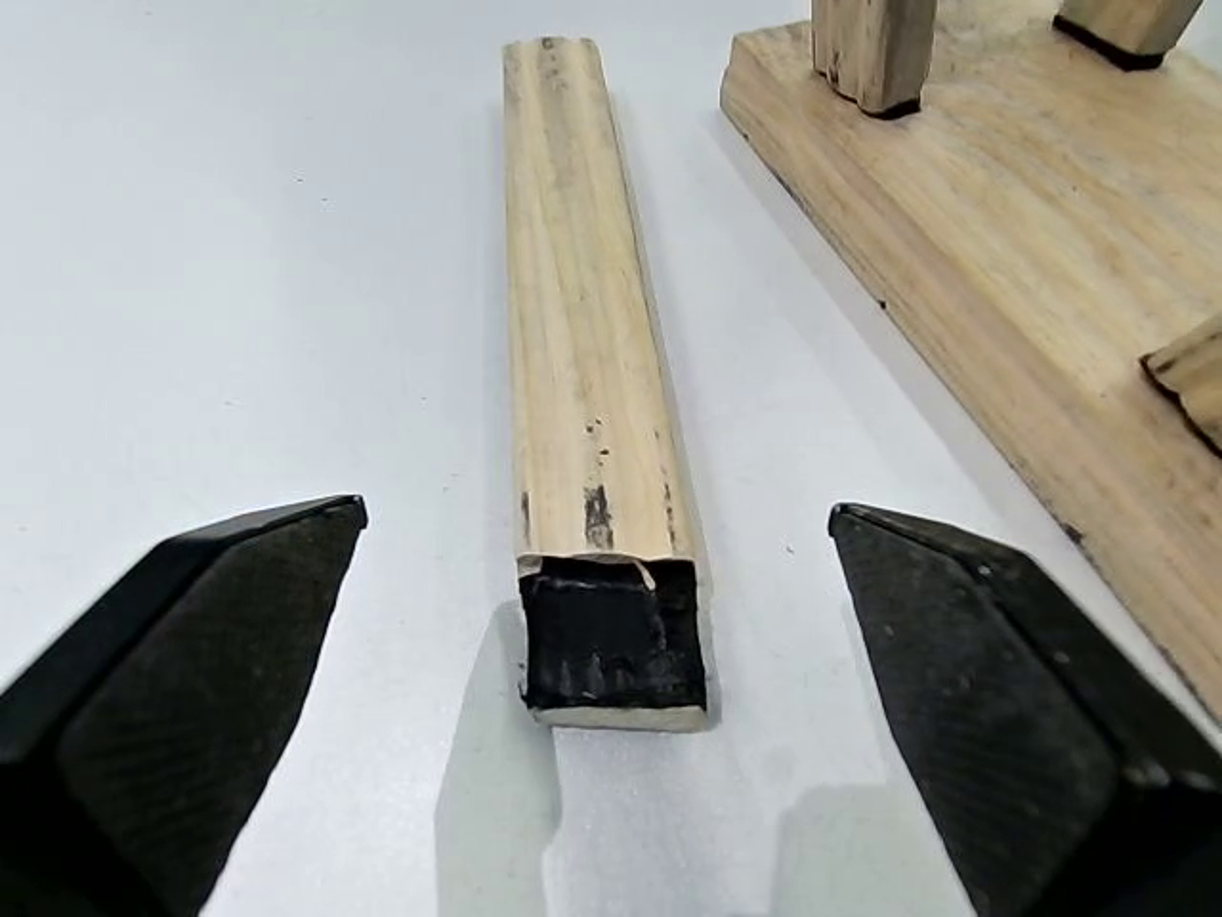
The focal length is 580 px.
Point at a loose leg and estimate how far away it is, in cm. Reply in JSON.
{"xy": [583, 362], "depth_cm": 13.2}
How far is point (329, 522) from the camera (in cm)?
8.9
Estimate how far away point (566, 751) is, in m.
0.12
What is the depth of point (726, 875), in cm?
10.4
